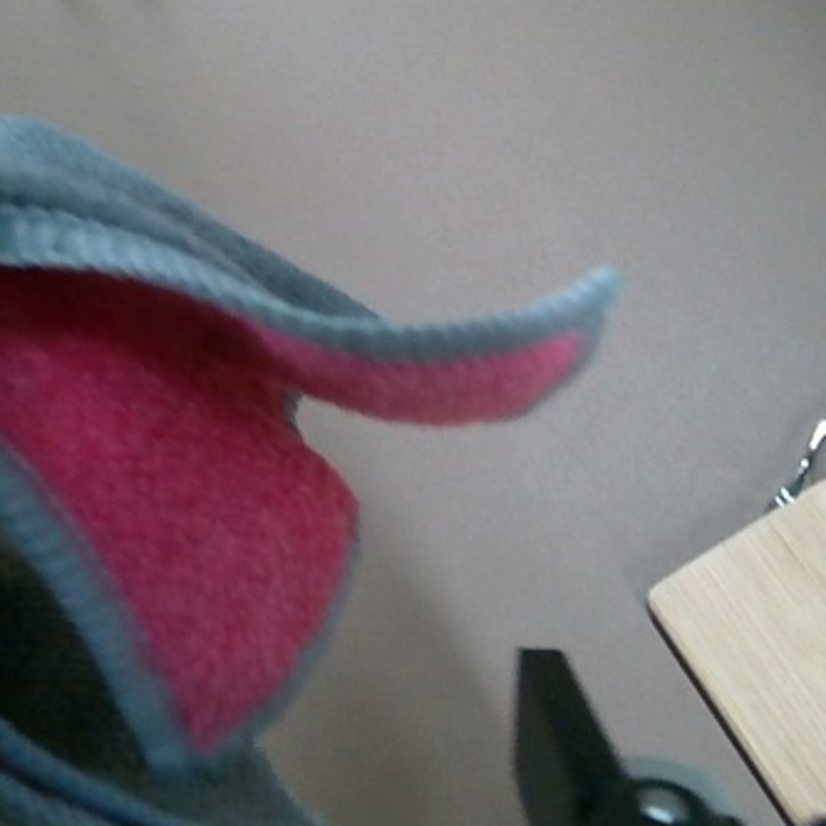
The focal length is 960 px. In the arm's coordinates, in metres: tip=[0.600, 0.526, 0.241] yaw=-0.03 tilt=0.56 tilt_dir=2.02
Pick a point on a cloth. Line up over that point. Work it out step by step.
Cloth: at (43, 539)
Going straight down, the gripper lands at: (265, 675)
Error right in the image ≈ -0.002 m
Error up in the image ≈ 0.013 m
Image right, in the arm's axes = (cos(yaw), sin(yaw)) = (cos(-0.03), sin(-0.03)) = (1.000, -0.030)
Image up, in the arm's axes = (-sin(yaw), cos(yaw)) = (0.030, 1.000)
Move = error right · image right + error up · image up = -0.002 · (1.000, -0.030) + 0.013 · (0.030, 1.000) = (-0.002, 0.013) m
Goal = tip + move = (0.600, 0.526) + (-0.002, 0.013) = (0.598, 0.539) m
Distance to move = √((-0.002)² + 0.013²) = 0.013 m
Lined up before the move (within 0.02 m)? 0.013 < 0.02, so yes
